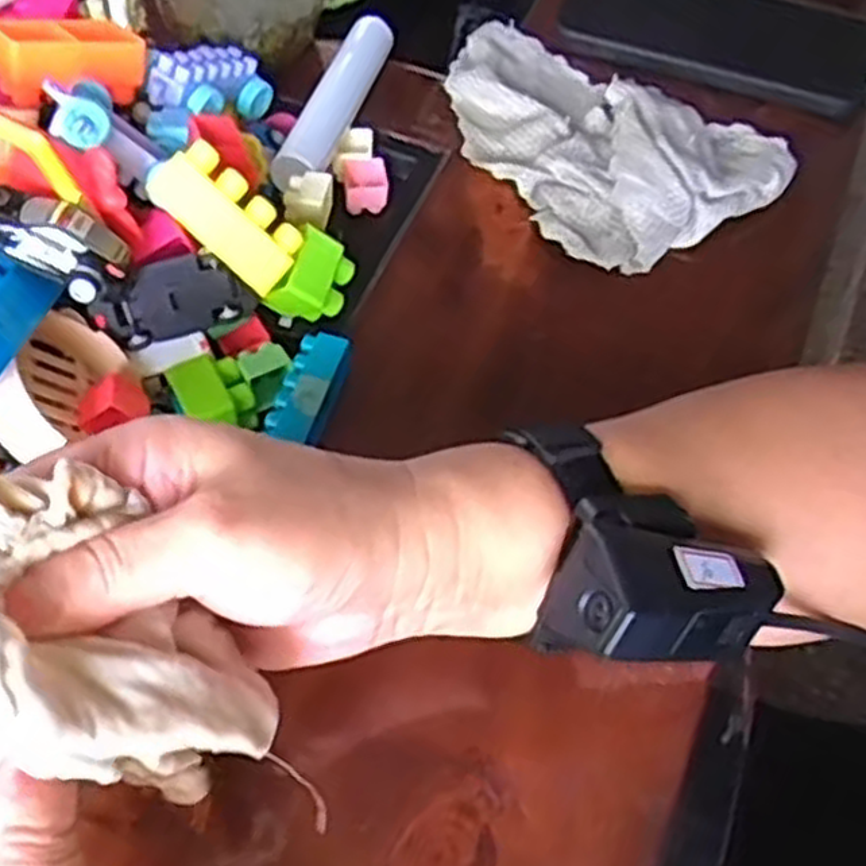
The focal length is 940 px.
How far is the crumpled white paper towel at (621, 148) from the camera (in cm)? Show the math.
Edge pixels: (448, 67), (774, 203)
Real size: about 17.7 cm
Apparent size = sqrt((774 - 448)^2 + (203 - 67)^2) = 353 px
Distance from the camera = focal length * real size / apparent size = 940 * 17.7 / 353 = 47.1 cm
